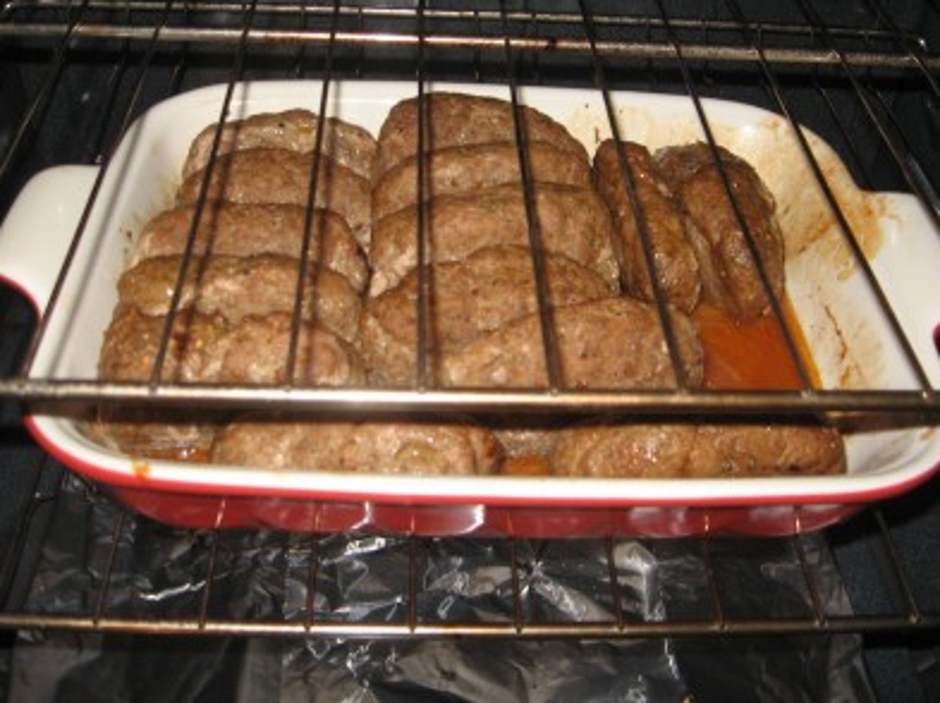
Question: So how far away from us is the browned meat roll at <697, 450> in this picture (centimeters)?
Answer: 48.5 centimeters

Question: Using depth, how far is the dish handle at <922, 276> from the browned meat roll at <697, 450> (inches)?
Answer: 4.4 inches

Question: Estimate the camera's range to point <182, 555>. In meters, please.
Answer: 0.579 meters

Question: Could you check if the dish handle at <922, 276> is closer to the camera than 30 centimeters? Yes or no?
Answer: no

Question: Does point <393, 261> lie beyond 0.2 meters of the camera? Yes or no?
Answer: yes

